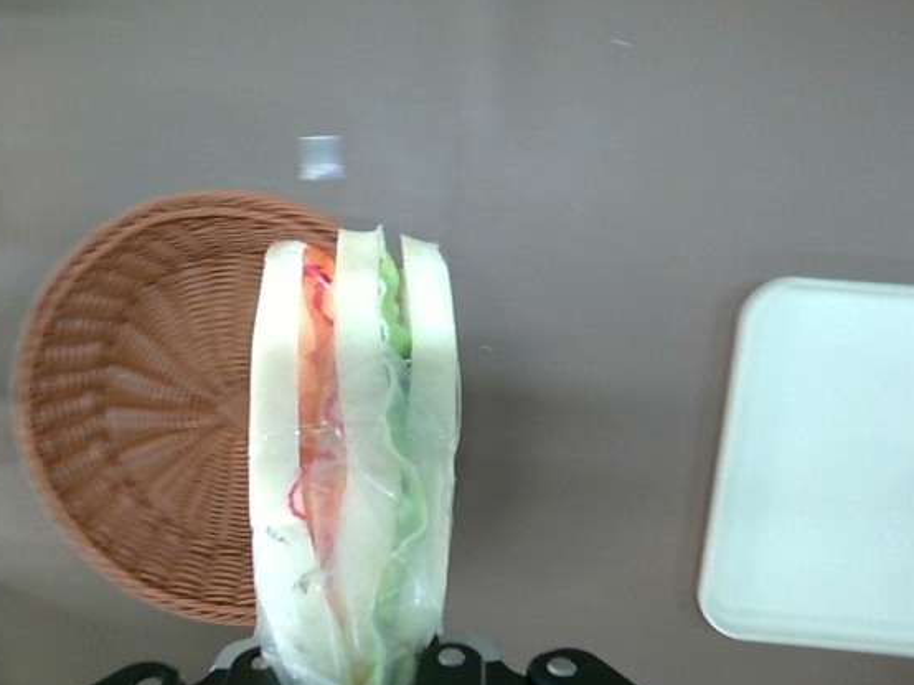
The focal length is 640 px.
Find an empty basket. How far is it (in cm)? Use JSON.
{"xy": [136, 405], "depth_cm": 47.0}
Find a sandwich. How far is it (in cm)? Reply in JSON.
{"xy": [353, 479], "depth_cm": 12.4}
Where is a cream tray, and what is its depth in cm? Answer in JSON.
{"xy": [830, 461], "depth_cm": 45.3}
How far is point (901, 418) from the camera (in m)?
0.446
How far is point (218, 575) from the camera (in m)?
0.465
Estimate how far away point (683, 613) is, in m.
0.479
